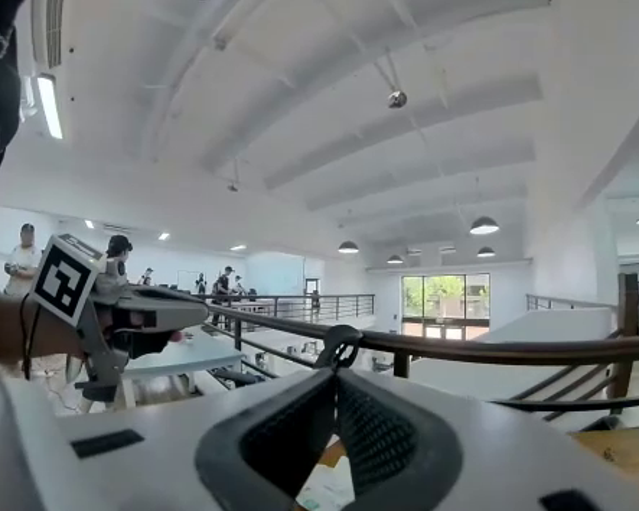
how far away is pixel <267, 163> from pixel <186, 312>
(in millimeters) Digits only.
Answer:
4554
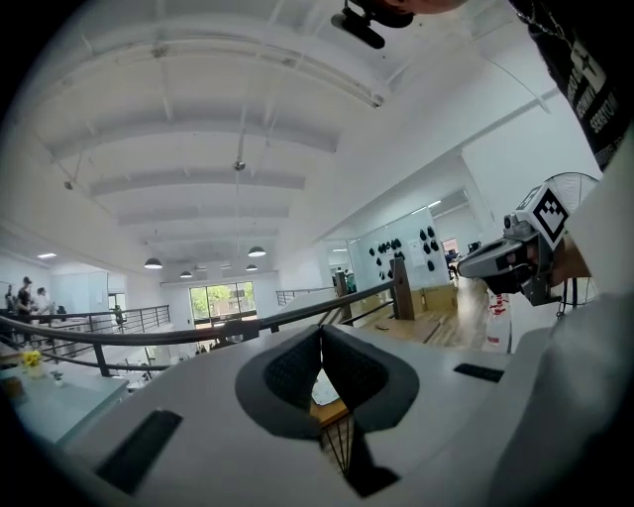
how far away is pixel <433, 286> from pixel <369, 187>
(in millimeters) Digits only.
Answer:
2506
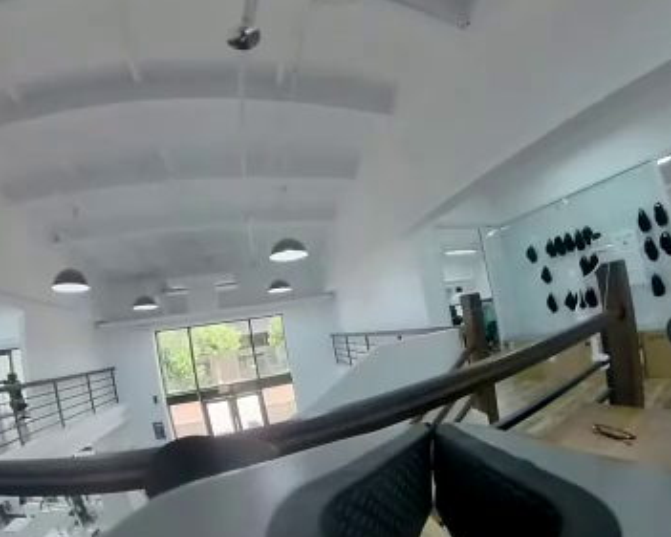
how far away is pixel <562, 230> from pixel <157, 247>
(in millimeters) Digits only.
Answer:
6852
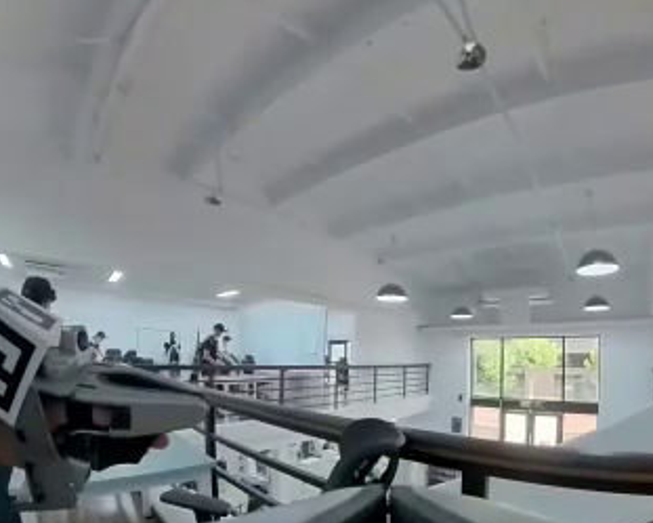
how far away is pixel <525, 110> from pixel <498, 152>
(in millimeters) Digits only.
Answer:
776
